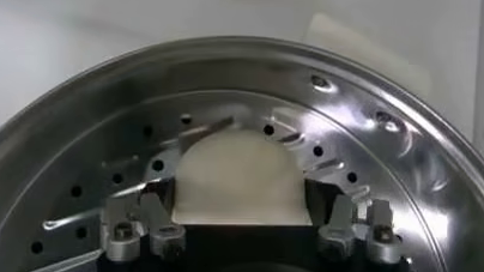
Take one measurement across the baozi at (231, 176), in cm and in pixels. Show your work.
Physical size ≈ 7.7 cm
Endpoints: (175, 176), (303, 176)
Size in the image = 303 - 175 = 128 px
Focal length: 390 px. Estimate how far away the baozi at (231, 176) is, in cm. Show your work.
Depth = focal length · physical size / size in the image = 390 · 7.7 / 128 = 23.5 cm
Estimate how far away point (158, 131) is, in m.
0.244
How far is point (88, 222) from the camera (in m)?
0.225
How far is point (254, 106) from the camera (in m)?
0.250
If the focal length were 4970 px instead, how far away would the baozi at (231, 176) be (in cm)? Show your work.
Depth = focal length · physical size / size in the image = 4970 · 7.7 / 128 = 299.0 cm
